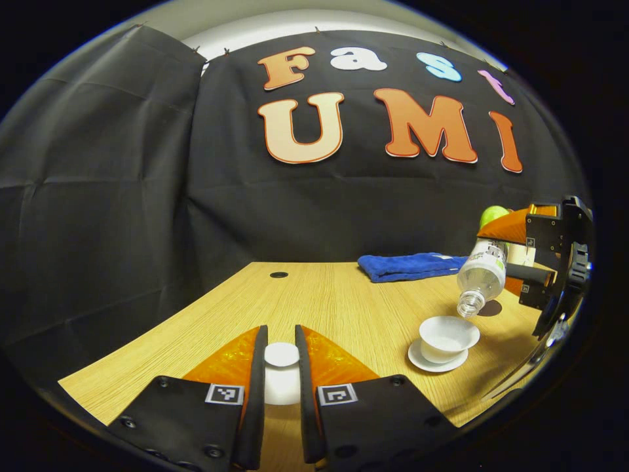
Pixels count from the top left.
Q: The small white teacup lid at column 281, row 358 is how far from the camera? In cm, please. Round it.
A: About 10 cm from the camera.
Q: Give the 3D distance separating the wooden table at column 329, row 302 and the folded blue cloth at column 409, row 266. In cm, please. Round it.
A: Straight line: 29 cm.
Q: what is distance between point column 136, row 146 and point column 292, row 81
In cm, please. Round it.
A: Best guess: 66 cm.
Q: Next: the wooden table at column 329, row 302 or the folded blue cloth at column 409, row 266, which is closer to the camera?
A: The wooden table is closest.
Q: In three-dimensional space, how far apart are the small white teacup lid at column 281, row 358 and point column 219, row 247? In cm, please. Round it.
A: I get 75 cm.
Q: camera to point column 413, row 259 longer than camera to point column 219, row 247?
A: No
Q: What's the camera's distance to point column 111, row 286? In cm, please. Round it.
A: Close to 33 cm.
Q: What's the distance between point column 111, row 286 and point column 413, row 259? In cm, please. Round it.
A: Roughly 90 cm in a straight line.
